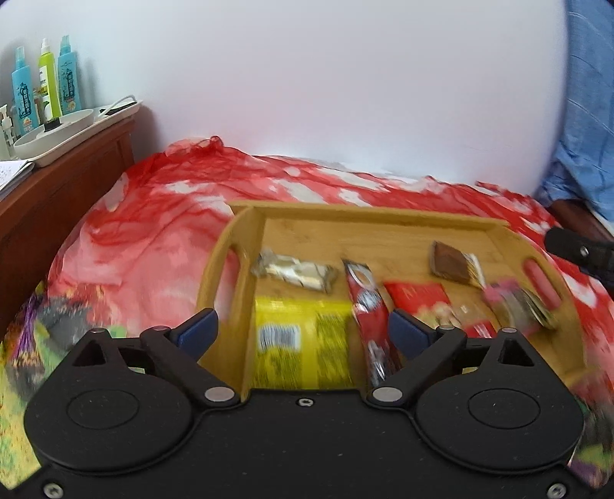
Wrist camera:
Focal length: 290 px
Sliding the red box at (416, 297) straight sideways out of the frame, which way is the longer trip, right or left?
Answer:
left
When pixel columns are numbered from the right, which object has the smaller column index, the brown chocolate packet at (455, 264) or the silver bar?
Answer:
the brown chocolate packet
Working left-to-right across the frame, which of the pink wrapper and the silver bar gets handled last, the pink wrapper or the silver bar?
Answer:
the pink wrapper
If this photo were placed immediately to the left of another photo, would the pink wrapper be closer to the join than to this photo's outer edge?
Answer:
yes
